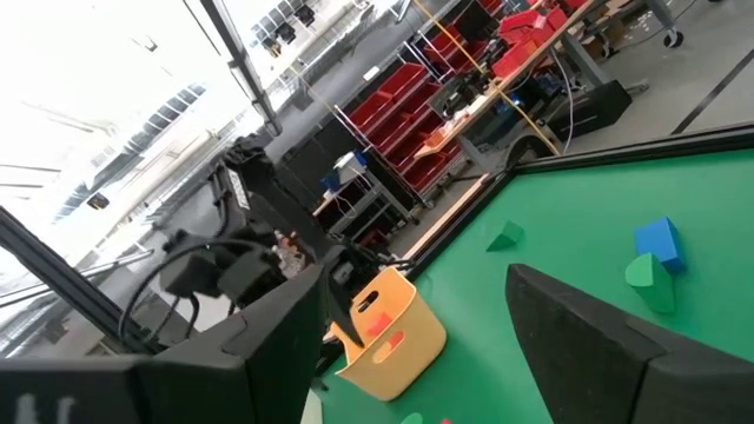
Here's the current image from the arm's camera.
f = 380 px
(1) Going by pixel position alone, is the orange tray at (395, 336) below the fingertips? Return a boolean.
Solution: True.
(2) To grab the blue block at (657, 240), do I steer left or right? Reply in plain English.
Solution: Right.
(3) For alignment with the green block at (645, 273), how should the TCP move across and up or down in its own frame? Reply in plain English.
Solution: Move the gripper 19.4 centimeters right and 9.0 centimeters down.
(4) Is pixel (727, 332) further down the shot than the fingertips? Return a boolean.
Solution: True.
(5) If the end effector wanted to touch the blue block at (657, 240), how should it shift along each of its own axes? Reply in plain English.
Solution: Measured from the fingertips in the gripper frame, the blue block at (657, 240) lies 23.2 centimeters right, 8.2 centimeters down and 20.4 centimeters forward.
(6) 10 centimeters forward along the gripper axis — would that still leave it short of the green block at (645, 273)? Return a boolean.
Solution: true
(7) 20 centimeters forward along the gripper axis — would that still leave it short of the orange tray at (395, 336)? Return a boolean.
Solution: true
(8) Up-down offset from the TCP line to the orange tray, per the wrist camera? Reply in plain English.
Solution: Looks like 25.9 centimeters down.
